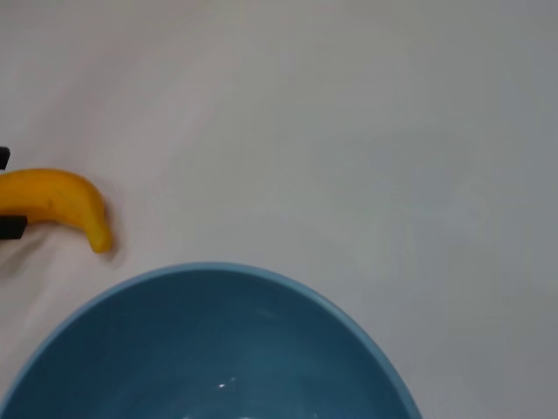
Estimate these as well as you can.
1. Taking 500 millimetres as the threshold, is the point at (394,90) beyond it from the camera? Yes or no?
no
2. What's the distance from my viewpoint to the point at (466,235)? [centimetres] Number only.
30.3
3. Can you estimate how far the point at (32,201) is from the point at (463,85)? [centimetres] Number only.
30.4
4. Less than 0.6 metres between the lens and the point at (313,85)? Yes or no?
yes
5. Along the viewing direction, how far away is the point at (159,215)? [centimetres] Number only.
35.8
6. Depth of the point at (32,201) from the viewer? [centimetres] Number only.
36.0
